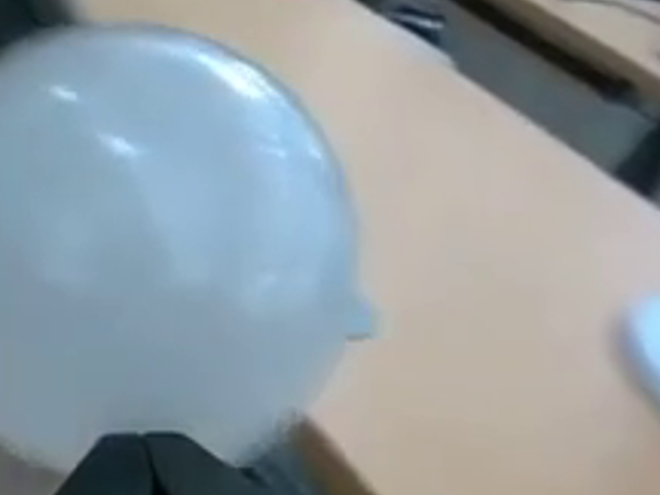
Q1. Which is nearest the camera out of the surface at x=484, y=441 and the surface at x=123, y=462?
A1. The surface at x=123, y=462

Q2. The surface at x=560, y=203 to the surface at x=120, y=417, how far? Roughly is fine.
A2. 100 centimeters

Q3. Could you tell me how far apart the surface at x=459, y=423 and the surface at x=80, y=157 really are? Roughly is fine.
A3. 56 centimeters

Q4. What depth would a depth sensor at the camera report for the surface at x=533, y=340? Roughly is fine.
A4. 79 centimeters

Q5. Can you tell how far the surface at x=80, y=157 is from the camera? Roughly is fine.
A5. 11 centimeters

